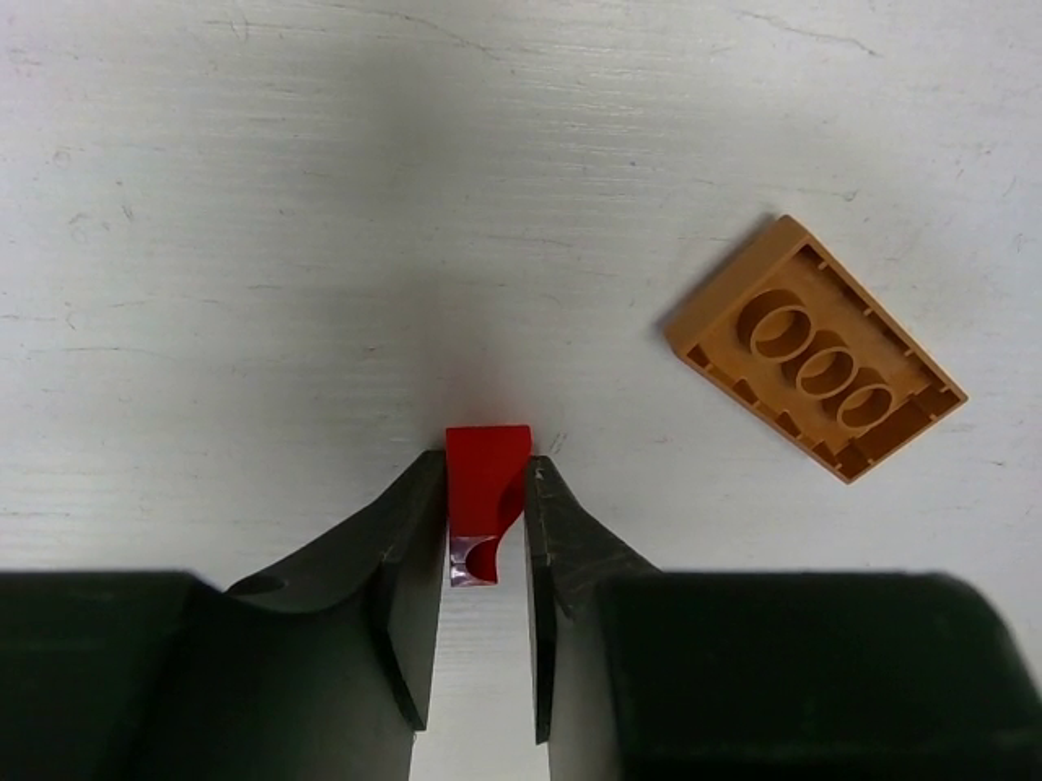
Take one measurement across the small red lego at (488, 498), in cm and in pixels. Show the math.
Real span ≈ 3.4 cm
Endpoints: (488, 427), (488, 583)
Span in pixels = 583 - 427 = 156 px
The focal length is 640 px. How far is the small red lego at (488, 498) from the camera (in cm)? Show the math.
Depth = focal length × real span / span in pixels = 640 × 3.4 / 156 = 13.9 cm
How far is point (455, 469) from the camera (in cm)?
13.9
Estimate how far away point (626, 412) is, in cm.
14.7
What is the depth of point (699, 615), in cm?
3.3
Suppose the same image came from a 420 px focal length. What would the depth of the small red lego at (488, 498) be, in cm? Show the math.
Depth = focal length × real span / span in pixels = 420 × 3.4 / 156 = 9.2 cm
